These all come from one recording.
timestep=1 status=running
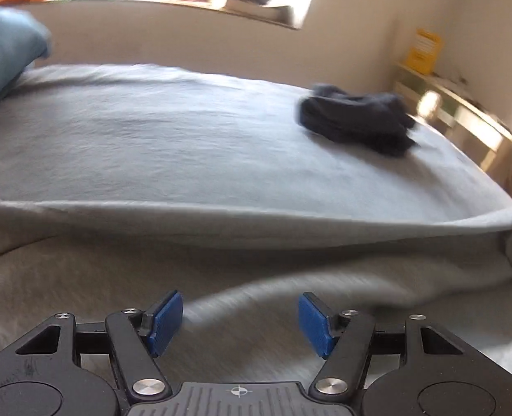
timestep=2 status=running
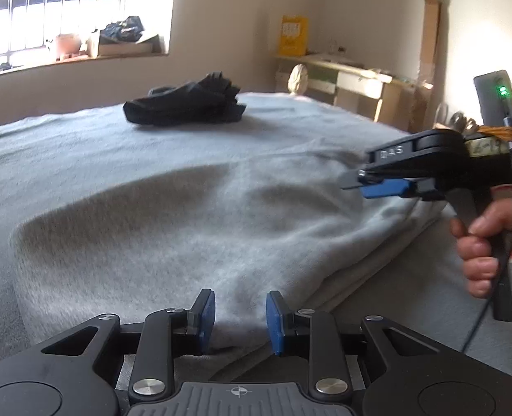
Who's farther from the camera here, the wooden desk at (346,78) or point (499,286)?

the wooden desk at (346,78)

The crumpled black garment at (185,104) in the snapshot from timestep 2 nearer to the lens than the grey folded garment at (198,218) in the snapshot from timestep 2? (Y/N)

N

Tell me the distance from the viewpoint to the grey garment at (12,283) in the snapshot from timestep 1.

13.8 centimetres

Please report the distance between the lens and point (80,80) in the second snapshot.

121.3 centimetres

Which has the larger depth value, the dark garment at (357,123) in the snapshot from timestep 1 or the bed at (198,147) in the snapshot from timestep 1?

the dark garment

